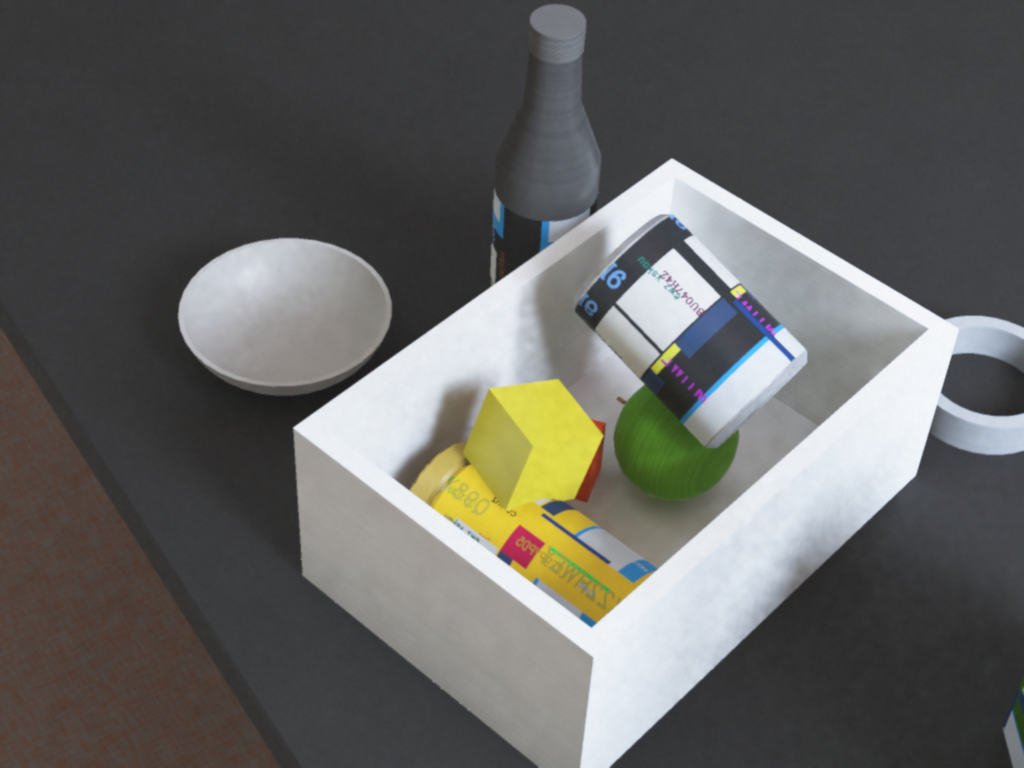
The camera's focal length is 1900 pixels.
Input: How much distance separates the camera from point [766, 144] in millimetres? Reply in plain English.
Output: Its depth is about 1313 mm.
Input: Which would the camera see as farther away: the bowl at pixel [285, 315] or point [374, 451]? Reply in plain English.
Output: The bowl at pixel [285, 315] is farther.
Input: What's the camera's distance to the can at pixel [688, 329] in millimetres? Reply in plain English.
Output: The depth is 976 mm.
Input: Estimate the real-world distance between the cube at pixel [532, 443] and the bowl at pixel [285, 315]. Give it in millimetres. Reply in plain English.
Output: Looks like 271 mm.
